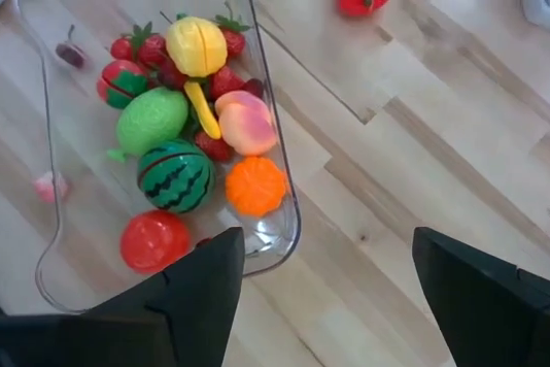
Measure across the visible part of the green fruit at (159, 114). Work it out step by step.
True span ≈ 6.6 cm
Edge pixels: (117, 136), (187, 101)
Span in the image = sqrt((187 - 117)^2 + (136 - 101)^2) = 78 px
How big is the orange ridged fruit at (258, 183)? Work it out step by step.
True span ≈ 5.0 cm
Edge pixels: (234, 208), (276, 166)
Span in the image = sqrt((276 - 234)^2 + (208 - 166)^2) = 59 px
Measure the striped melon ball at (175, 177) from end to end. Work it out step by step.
True span ≈ 5.6 cm
Edge pixels: (145, 194), (208, 159)
Span in the image = sqrt((208 - 145)^2 + (194 - 159)^2) = 72 px
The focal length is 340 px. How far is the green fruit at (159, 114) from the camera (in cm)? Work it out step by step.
Depth = focal length * true span / span in the image = 340 * 6.6 / 78 = 28.8 cm
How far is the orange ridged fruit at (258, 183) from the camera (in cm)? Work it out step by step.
Depth = focal length * true span / span in the image = 340 * 5.0 / 59 = 28.8 cm
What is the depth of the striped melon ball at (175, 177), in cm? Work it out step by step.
Depth = focal length * true span / span in the image = 340 * 5.6 / 72 = 26.4 cm
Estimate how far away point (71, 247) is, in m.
0.314
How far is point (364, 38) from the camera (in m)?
0.341
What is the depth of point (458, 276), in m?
0.082
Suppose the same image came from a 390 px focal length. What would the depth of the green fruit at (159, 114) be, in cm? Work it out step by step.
Depth = focal length * true span / span in the image = 390 * 6.6 / 78 = 33.0 cm
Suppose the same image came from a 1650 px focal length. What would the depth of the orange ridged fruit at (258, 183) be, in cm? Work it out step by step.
Depth = focal length * true span / span in the image = 1650 * 5.0 / 59 = 139.8 cm
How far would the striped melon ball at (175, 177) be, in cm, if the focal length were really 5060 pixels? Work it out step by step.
Depth = focal length * true span / span in the image = 5060 * 5.6 / 72 = 393.6 cm
